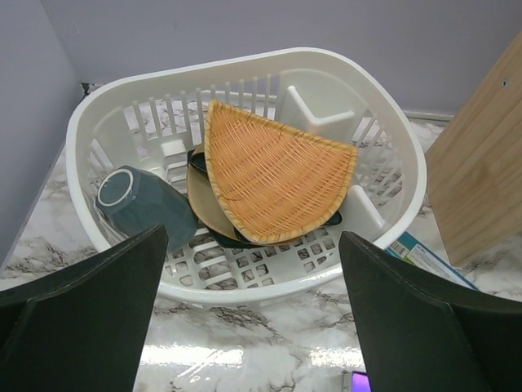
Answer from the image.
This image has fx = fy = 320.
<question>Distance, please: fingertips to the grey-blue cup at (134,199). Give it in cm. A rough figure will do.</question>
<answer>23 cm</answer>
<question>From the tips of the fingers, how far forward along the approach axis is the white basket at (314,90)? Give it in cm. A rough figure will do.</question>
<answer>38 cm</answer>
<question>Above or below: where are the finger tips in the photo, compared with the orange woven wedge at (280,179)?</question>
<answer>below</answer>
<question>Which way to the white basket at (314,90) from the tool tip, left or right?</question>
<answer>right</answer>
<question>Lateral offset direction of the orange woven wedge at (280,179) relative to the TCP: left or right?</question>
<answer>right</answer>
